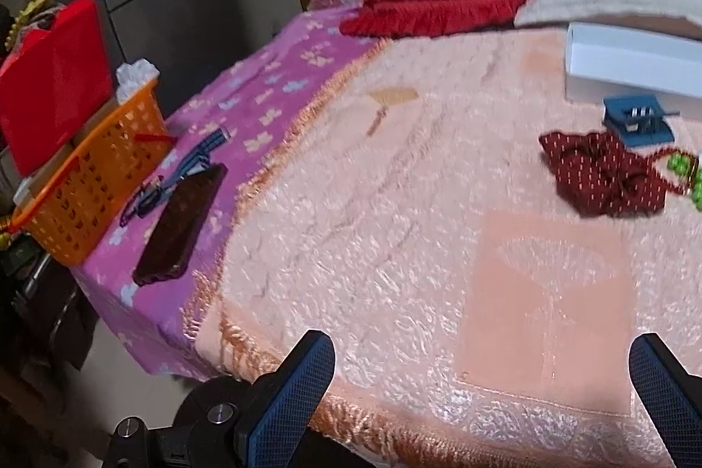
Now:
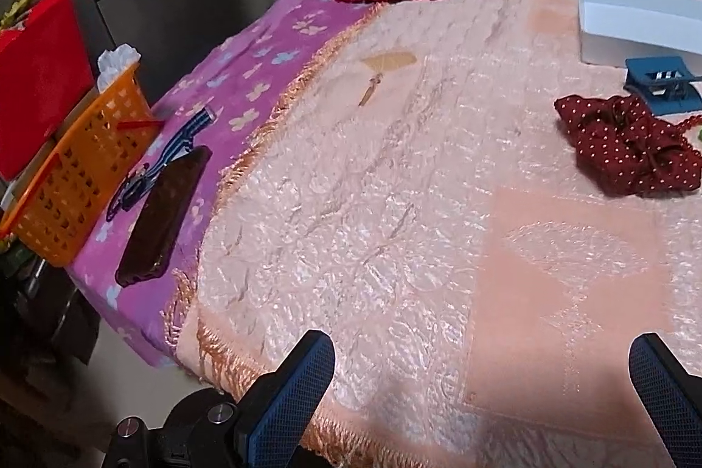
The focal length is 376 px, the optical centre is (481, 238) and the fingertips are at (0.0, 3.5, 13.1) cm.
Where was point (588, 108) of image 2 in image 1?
[567, 142]
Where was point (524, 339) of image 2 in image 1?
[509, 330]
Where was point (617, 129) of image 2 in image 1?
[591, 160]
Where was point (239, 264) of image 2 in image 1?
[260, 267]
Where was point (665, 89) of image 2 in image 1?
[638, 124]
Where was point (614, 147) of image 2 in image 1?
[587, 175]
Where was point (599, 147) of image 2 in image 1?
[575, 175]
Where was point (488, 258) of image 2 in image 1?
[479, 265]
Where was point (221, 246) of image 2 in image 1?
[244, 250]
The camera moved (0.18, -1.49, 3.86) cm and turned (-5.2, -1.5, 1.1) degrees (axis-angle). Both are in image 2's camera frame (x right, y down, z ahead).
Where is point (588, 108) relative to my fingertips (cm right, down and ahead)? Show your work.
Match in image 1: (567, 142)
Lens distortion: too large to triangulate
Depth by eye ≈ 22.9 cm
Right of the camera ≈ 7.0 cm
Down from the camera ≈ -8.5 cm
Offset = (right, down, depth) − fingertips = (7.0, -8.5, 22.9) − (0.0, 3.5, 13.1) = (7.0, -12.0, 9.8) cm
Between the fingers? no
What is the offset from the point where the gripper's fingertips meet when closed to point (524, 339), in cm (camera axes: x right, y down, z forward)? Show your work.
Match in image 1: (509, 330)
Lens distortion: small
With the camera's turn undone = (509, 330) rotated by (5.2, 1.5, -1.1) degrees = (520, 294)
Disparity in y = 294 − 339 = -45 px
Pixels from centre = 294 − 238 = 56 px
Depth = (focal length × move down − pixels from centre × move ahead) ÷ disparity = (376 × (-1.49) − 56 × 3.86) ÷ (-45) = (-560.24 − 216.16) ÷ (-45) = -776.4 ÷ (-45) = 17.3 cm
Right of the camera ≈ 2.0 cm
Down from the camera ≈ 4.8 cm
Offset = (right, down, depth) − fingertips = (2.0, 4.8, 17.3) − (0.0, 3.5, 13.1) = (2.0, 1.3, 4.2) cm
Between the fingers? no
